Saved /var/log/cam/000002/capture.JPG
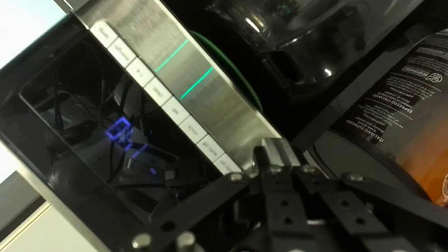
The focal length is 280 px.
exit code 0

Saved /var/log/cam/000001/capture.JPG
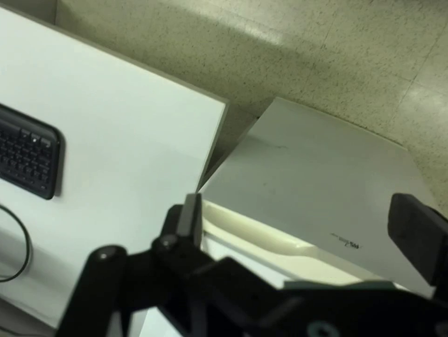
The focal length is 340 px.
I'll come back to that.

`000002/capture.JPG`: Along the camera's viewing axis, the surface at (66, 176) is 16.9 cm out.
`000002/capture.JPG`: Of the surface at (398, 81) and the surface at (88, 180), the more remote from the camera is the surface at (398, 81).
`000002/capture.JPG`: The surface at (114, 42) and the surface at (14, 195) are 45.3 cm apart.
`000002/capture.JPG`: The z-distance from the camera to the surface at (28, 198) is 47.6 cm.
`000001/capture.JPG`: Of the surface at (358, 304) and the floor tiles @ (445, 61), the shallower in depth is the surface at (358, 304).
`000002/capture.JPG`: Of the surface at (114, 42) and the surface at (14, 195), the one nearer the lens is the surface at (114, 42).
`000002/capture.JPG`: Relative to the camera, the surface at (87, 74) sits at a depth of 17.1 cm.
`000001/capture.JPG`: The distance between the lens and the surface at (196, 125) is 57.0 cm.
